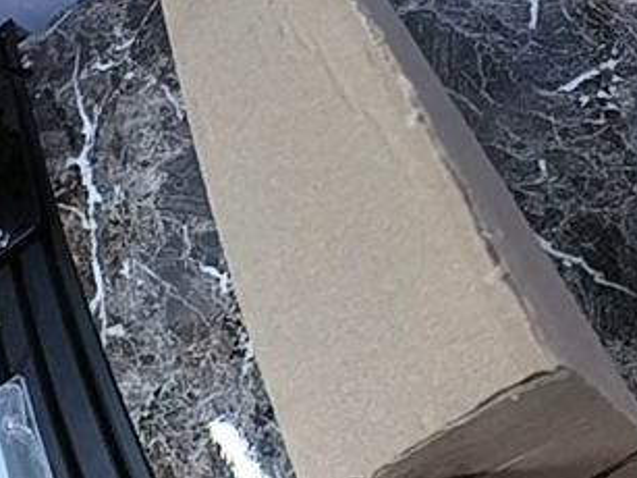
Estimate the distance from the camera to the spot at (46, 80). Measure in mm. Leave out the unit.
576
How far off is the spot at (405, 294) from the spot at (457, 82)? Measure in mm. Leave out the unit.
319
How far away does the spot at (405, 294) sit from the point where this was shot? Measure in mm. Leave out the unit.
111
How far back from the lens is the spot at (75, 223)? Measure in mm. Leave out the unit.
465
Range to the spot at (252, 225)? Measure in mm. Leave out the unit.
148
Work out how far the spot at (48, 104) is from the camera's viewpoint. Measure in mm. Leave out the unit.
554
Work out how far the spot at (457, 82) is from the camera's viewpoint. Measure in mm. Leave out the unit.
406
